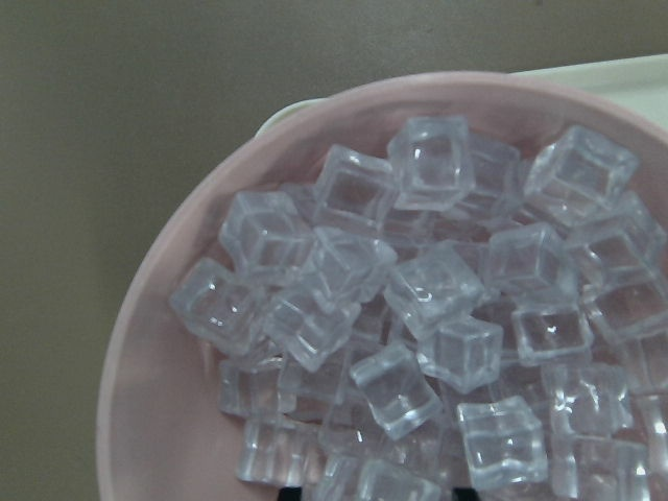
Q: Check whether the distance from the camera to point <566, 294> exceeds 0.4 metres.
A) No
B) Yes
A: A
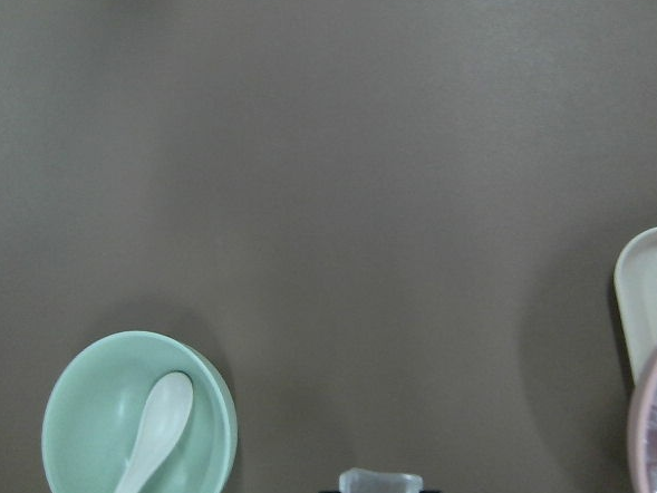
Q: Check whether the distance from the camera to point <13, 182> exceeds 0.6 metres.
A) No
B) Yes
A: A
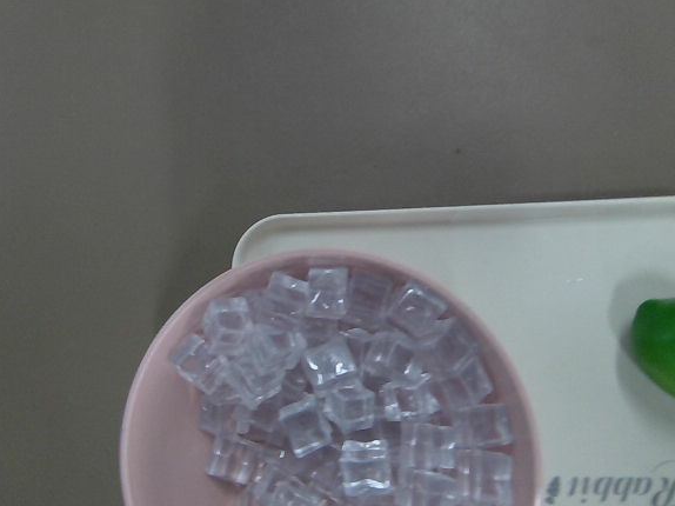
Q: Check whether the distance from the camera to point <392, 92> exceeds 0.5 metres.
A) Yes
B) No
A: B
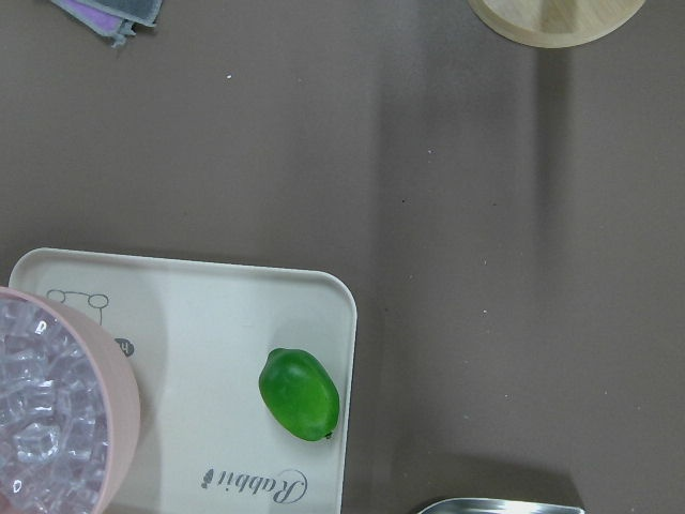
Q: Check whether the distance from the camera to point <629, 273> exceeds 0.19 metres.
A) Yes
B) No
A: A
